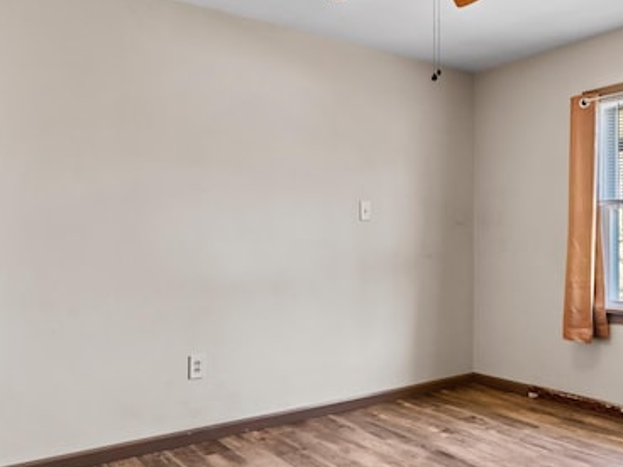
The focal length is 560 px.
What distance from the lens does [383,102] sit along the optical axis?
13.3 feet

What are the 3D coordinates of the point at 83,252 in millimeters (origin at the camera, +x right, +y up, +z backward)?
(-1151, -100, -2793)

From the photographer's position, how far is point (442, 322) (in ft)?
14.3

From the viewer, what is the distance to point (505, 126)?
173 inches

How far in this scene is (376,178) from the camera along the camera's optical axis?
4001 mm

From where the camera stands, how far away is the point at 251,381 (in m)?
3.37

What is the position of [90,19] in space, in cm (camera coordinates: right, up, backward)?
(-113, 109, -286)

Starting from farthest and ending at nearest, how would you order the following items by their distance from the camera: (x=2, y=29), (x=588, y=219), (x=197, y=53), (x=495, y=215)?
1. (x=495, y=215)
2. (x=588, y=219)
3. (x=197, y=53)
4. (x=2, y=29)

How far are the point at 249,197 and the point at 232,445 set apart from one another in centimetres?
144

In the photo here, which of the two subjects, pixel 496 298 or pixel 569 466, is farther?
pixel 496 298

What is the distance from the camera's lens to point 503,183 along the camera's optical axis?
4387mm

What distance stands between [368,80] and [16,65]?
225 cm

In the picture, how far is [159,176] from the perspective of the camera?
3050mm

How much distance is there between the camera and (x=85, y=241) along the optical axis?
110 inches

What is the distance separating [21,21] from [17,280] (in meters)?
1.24

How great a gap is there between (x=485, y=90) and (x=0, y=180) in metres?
3.57

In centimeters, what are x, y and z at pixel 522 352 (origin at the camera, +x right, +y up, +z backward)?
(158, -90, -424)

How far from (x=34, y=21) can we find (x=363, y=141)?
2.13m

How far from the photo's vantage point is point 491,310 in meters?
4.46

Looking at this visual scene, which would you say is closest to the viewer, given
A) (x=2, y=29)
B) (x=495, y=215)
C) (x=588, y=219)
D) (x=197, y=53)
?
(x=2, y=29)

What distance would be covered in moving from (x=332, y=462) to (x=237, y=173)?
1.70 meters

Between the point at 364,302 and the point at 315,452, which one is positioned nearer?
the point at 315,452

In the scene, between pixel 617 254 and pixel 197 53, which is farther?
pixel 617 254
